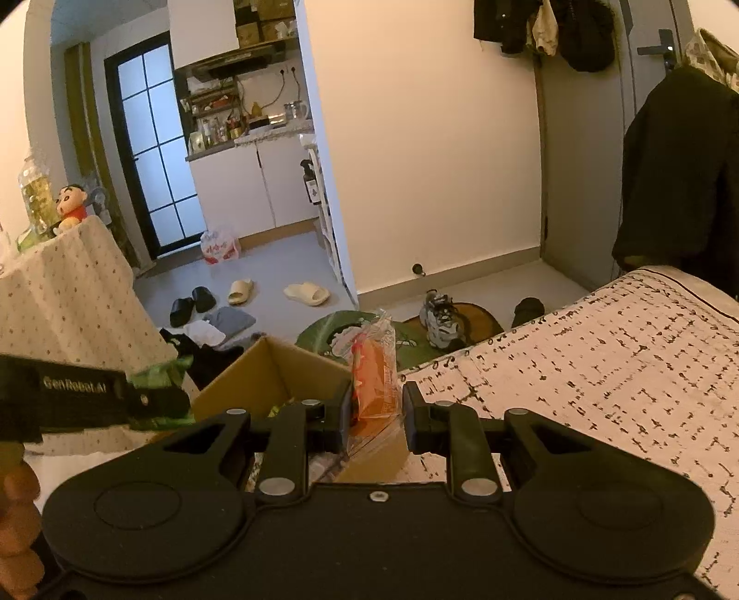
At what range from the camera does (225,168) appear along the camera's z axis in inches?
79.39

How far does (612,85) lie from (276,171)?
2.005 metres

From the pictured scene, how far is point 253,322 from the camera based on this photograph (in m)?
1.396

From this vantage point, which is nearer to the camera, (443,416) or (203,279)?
(443,416)

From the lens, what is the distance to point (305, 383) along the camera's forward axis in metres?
0.312

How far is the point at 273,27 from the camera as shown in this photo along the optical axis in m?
1.777

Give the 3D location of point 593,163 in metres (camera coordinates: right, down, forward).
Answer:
(0.800, -0.524, 1.035)

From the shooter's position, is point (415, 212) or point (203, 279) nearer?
point (415, 212)

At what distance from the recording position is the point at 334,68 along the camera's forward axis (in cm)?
94.3

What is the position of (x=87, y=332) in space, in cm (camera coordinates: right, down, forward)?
(-50.5, 5.0, 43.3)

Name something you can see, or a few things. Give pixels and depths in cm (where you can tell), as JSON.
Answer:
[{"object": "box", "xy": [276, 369], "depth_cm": 32.8}, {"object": "white black-patterned cover", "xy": [600, 383], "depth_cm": 30.4}, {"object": "clear wrapper", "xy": [375, 369]}, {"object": "draped table", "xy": [64, 295]}]

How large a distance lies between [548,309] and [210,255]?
1982 millimetres

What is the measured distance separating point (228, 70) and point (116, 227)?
1526 mm

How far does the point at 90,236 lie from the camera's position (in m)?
0.472

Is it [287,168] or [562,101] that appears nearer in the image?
[562,101]

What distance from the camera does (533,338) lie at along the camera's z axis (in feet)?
1.244

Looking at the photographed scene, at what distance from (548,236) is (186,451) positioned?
1.632 meters

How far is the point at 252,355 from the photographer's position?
0.988ft
